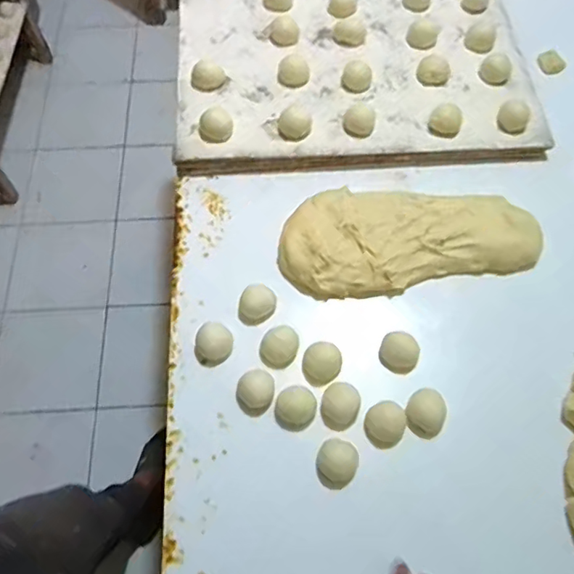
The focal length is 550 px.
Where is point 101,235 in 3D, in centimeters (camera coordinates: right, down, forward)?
(-59.3, -16.4, 176.6)

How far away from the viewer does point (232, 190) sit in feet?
2.761

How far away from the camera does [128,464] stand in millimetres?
1432

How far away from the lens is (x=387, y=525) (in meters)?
0.631

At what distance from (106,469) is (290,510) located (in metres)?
0.940

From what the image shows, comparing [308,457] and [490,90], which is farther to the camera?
[490,90]

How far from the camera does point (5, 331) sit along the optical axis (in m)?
1.634

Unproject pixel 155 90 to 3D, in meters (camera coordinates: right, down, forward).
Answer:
(-0.479, -0.718, 2.021)

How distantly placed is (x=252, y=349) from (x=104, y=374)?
952 millimetres

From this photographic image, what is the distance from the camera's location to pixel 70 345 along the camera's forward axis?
1.593 meters

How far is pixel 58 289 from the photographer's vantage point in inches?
66.76

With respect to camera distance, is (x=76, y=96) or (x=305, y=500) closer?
(x=305, y=500)

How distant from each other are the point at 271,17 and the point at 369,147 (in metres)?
0.312

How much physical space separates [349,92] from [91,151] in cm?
130.1

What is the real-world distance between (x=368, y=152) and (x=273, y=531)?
55.4 centimetres

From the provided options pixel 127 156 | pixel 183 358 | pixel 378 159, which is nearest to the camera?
pixel 183 358

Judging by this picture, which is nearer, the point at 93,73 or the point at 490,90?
the point at 490,90

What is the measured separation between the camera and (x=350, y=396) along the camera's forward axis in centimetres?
69.2

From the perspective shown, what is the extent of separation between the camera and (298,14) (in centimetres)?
97.5

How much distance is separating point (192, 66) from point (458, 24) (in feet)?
1.572

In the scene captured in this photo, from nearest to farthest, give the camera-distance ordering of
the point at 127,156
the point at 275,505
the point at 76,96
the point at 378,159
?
the point at 275,505
the point at 378,159
the point at 127,156
the point at 76,96

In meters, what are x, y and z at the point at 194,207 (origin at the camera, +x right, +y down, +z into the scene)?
(-0.139, -0.120, 0.833)

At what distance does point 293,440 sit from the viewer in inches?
26.90
